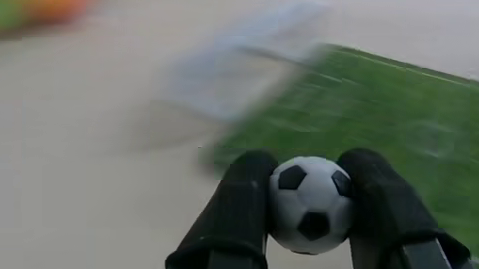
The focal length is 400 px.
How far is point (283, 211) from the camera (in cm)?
8.2
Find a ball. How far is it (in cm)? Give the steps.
Pixel: (310, 188)
Opposite edges: (311, 157), (311, 254)
Span in the image = 254 − 157 = 97 px
Actual span ≈ 2.1 cm
Depth = focal length × actual span / span in the image = 400 × 2.1 / 97 = 8.7 cm
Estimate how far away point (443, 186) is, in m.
0.227
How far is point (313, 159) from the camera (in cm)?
8.8
